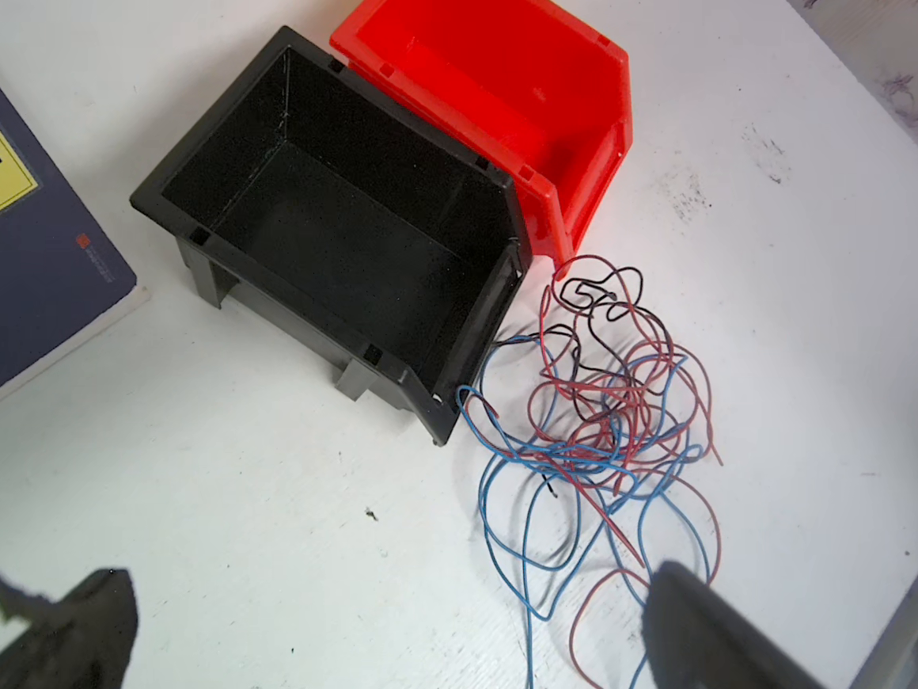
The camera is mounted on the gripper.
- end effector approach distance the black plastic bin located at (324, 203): 0.253 meters
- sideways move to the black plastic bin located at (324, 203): 0.041 meters to the left
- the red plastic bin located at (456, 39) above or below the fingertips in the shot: above
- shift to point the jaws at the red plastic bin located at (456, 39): 0.045 meters to the right, 0.065 meters up
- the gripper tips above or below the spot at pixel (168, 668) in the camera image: above
